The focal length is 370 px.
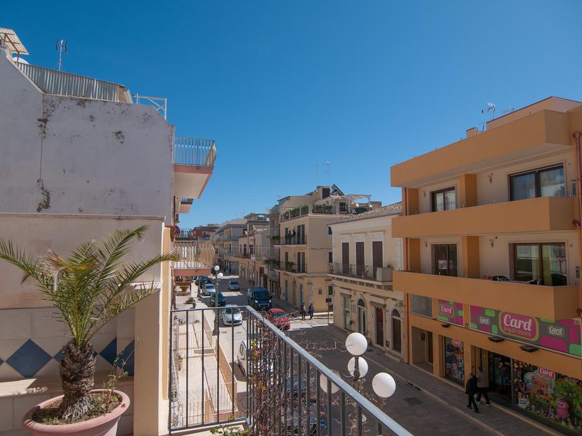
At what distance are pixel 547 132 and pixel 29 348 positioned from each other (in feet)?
40.3

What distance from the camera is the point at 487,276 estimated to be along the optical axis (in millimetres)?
13338

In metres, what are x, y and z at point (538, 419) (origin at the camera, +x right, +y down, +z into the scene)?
(7.41, 6.02, 11.12)

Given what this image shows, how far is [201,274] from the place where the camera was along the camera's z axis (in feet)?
41.5

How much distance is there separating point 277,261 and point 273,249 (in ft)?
9.50

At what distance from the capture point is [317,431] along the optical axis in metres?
2.17

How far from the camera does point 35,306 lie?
414cm

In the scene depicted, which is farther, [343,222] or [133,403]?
[343,222]

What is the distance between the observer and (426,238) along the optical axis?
16404 millimetres

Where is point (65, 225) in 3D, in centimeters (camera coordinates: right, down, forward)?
(-255, 9, 423)

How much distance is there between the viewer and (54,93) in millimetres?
10208

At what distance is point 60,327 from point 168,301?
166 centimetres

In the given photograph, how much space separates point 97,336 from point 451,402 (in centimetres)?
1245

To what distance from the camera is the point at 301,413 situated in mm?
2530

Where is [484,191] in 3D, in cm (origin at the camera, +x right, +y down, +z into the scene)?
(707, -96, 1357)

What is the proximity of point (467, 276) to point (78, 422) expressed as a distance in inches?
530

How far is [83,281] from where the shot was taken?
11.2ft

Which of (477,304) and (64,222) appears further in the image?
(477,304)

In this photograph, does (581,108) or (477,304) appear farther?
(477,304)

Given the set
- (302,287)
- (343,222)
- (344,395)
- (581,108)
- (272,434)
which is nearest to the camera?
(344,395)

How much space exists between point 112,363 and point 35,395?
85 cm

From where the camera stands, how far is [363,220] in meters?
21.0

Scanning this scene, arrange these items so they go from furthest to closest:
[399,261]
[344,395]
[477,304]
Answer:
[399,261], [477,304], [344,395]
